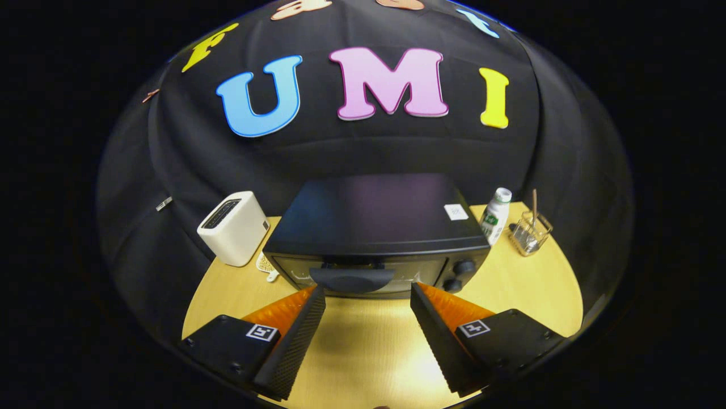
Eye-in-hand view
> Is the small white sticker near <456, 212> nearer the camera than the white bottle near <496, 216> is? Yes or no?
yes
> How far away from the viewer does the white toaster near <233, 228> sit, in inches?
Approximately 14.9 inches.
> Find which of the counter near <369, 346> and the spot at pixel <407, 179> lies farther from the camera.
It would be the spot at pixel <407, 179>.
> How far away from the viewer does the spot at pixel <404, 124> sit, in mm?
Looks like 578 millimeters.
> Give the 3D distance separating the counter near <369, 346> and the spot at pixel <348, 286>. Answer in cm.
Close to 17.5 centimeters.
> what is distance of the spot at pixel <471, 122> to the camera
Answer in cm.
I'd say 57.5 centimeters.
